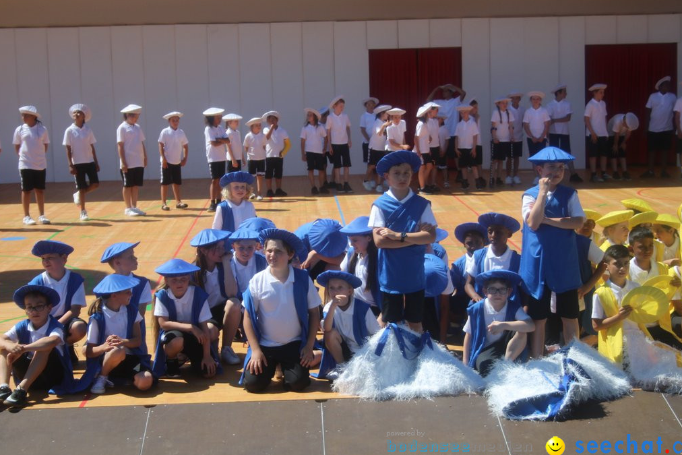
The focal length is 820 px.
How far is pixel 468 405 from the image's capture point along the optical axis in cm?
520

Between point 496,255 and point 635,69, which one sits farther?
point 635,69

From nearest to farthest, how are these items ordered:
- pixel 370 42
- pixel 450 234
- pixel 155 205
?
pixel 450 234 < pixel 155 205 < pixel 370 42

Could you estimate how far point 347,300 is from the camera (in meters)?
5.66

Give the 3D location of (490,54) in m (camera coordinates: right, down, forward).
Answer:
(3.20, -3.71, 17.59)

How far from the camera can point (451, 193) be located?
551 inches

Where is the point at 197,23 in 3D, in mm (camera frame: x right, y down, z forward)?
(-3016, -4281, 17179)

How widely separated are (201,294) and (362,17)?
1257 centimetres

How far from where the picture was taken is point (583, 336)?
6.20m

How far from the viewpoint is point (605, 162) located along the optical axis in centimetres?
1509

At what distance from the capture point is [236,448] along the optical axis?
4.76 meters

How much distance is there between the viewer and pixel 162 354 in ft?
18.8

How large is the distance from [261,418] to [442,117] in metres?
10.4

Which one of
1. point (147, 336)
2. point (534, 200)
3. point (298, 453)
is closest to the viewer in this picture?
point (298, 453)

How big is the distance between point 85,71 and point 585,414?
1466 centimetres

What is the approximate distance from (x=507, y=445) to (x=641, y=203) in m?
3.02

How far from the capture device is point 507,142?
14.8m

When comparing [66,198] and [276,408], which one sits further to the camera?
[66,198]

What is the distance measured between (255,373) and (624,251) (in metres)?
2.66

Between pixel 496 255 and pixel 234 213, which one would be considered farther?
pixel 234 213

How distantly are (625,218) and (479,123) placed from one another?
10.2m

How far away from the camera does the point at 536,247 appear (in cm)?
557

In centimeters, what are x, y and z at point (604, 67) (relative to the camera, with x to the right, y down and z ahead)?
(569, -344, 1770)
